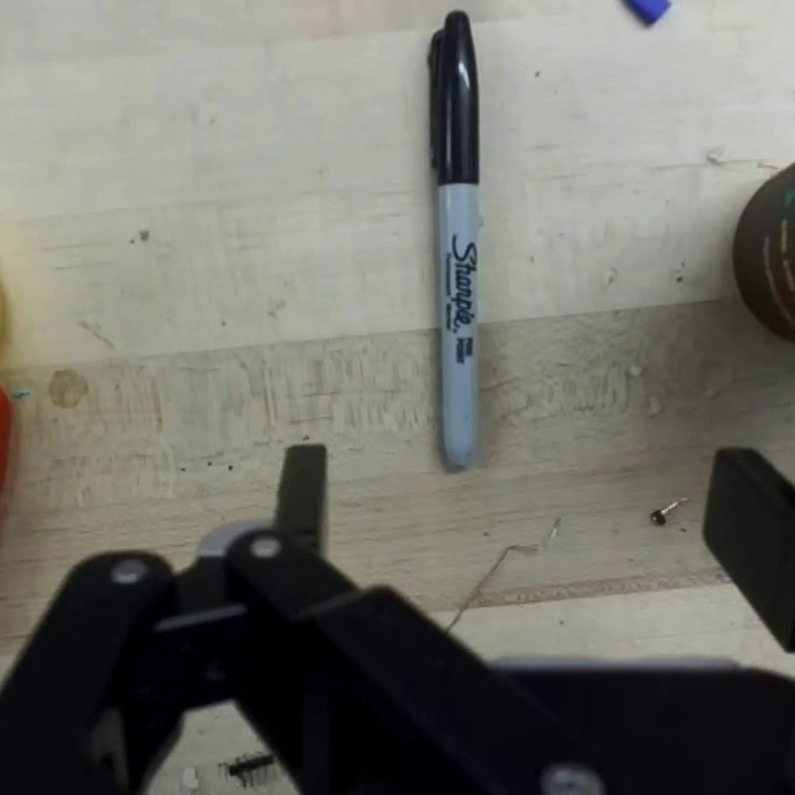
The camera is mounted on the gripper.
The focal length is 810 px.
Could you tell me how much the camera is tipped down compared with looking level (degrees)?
84
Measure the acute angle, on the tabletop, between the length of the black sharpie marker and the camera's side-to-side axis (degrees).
89
